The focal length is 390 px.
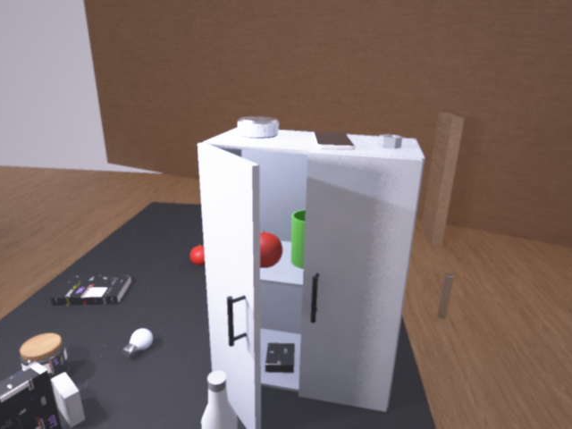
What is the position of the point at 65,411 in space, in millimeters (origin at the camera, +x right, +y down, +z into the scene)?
(-452, 405, 824)

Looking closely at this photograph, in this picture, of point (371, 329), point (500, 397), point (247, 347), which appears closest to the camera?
point (247, 347)

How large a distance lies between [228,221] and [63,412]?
56.1 centimetres

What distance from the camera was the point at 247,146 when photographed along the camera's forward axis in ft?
2.416

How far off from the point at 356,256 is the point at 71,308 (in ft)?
3.083

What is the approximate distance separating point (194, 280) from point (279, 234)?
0.516 meters

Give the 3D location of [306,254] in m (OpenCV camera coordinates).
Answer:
(0.040, 0.079, 0.770)

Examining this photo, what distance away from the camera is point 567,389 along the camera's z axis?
76.52 inches

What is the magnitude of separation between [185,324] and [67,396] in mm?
378

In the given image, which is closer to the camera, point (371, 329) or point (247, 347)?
point (247, 347)

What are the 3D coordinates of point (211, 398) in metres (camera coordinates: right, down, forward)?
(-0.122, 0.303, 0.651)

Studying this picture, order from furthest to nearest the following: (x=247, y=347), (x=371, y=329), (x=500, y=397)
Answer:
(x=500, y=397) → (x=371, y=329) → (x=247, y=347)

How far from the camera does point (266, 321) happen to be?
1112 mm

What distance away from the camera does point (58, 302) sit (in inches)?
48.49

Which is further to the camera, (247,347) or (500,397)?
(500,397)

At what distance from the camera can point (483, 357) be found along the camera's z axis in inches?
85.13

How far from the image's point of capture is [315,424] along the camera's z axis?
83.5 centimetres

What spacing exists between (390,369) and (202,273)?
2.650ft

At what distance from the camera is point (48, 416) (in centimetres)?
75.6

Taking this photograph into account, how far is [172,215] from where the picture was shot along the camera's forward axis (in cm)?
195.6

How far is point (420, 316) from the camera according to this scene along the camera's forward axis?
251.1 cm

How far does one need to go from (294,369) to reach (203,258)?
0.622m

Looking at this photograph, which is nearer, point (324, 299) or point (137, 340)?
point (324, 299)
